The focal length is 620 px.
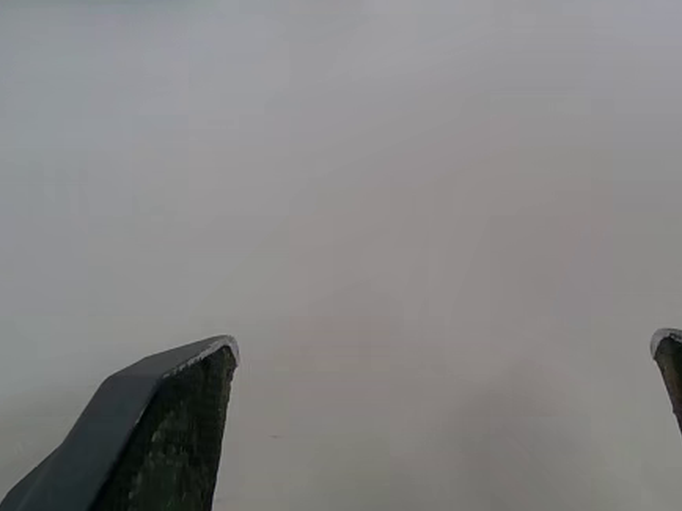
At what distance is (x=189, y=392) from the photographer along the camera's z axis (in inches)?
3.20

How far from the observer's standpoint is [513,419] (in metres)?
0.136

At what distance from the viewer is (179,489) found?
0.248 feet

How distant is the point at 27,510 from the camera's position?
0.187 feet

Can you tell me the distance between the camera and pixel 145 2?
1.100 feet

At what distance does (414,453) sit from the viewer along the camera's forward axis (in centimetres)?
12.8

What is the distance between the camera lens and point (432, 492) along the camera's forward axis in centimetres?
12.1
